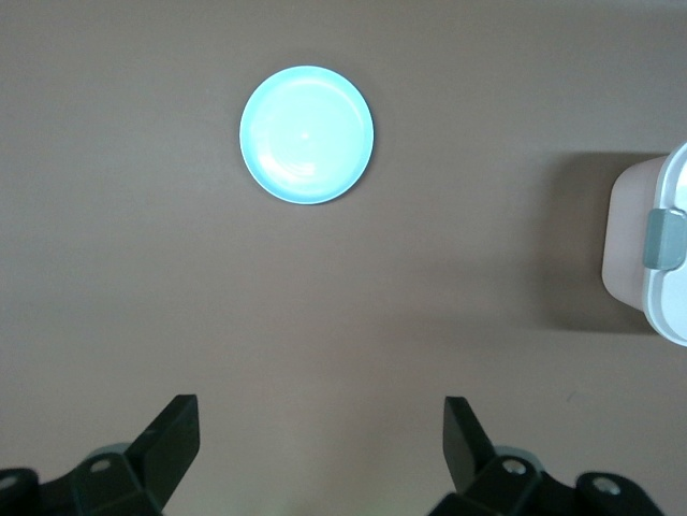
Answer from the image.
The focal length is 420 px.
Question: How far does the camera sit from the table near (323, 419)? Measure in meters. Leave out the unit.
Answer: 0.643

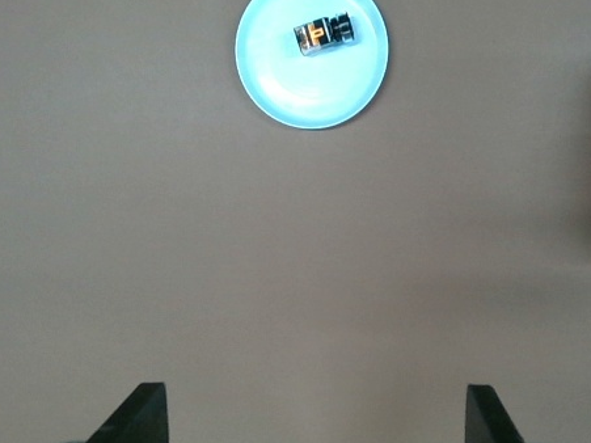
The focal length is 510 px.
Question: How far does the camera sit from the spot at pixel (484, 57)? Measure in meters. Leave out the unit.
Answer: 0.597

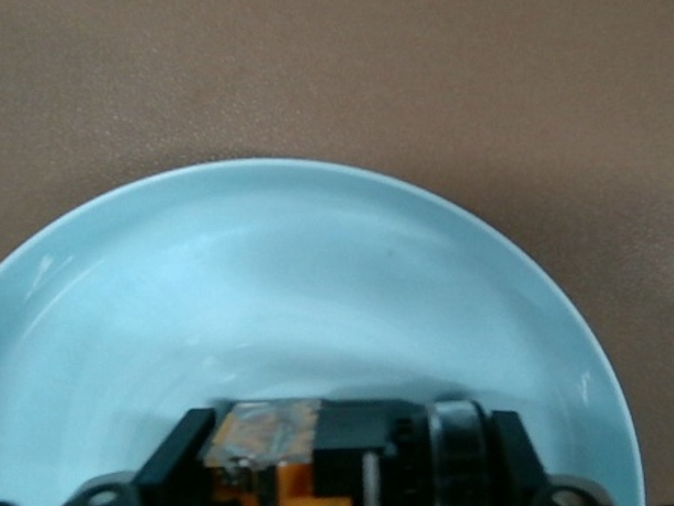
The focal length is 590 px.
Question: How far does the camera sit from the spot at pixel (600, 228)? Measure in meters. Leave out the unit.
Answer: 0.155

